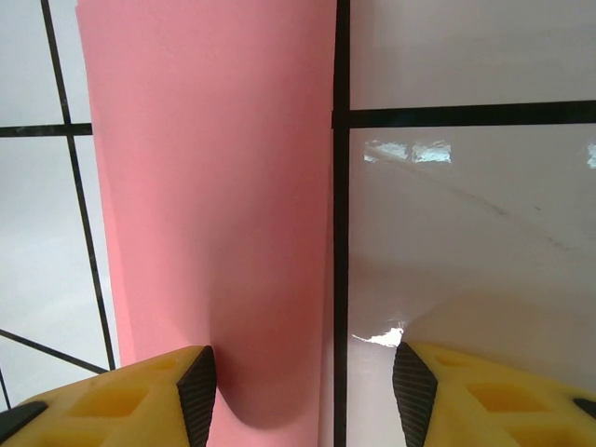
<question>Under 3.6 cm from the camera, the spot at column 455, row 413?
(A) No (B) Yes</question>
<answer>A</answer>
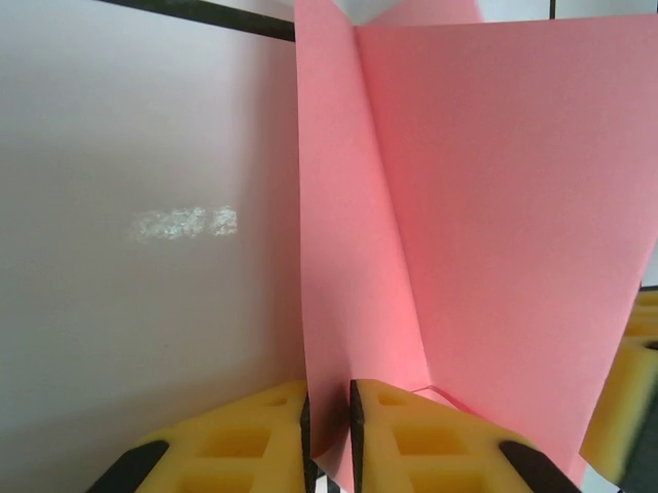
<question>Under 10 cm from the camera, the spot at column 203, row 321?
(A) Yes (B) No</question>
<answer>A</answer>
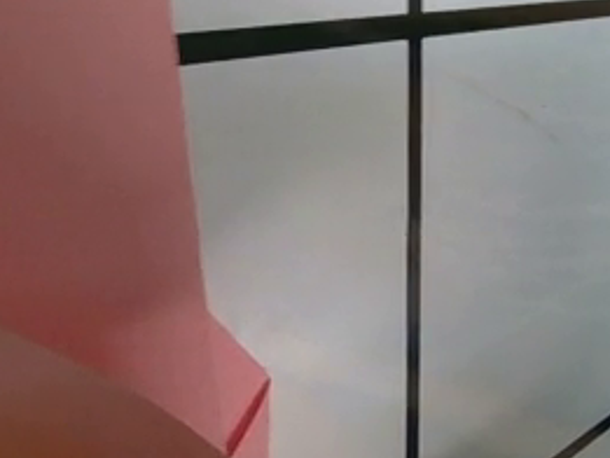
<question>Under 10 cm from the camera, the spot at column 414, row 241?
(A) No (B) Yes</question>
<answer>A</answer>
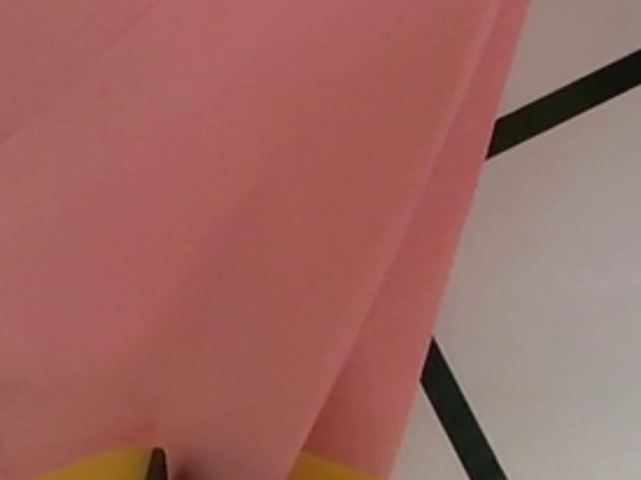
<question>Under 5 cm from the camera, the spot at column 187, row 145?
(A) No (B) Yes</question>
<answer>A</answer>
